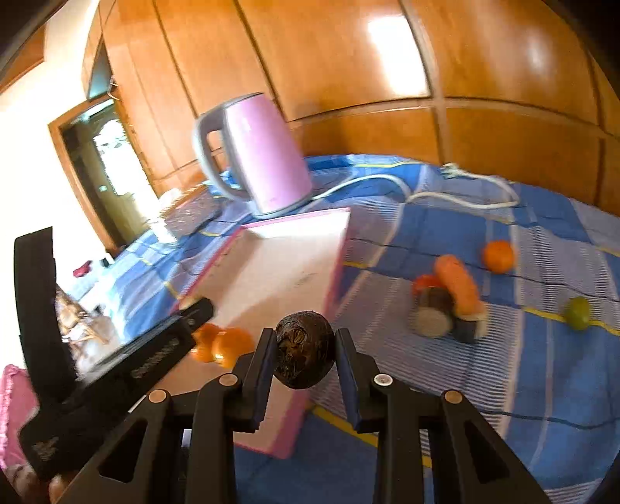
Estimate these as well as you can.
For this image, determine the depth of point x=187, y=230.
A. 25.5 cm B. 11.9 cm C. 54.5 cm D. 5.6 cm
C. 54.5 cm
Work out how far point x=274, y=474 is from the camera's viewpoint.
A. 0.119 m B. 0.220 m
A. 0.119 m
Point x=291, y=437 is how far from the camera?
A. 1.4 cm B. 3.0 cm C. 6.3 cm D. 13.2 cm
D. 13.2 cm
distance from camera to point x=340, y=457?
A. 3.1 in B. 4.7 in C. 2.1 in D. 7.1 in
B. 4.7 in
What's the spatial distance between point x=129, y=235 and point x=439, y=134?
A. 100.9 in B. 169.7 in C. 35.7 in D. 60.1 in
B. 169.7 in
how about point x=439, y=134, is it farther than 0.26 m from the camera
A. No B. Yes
B. Yes
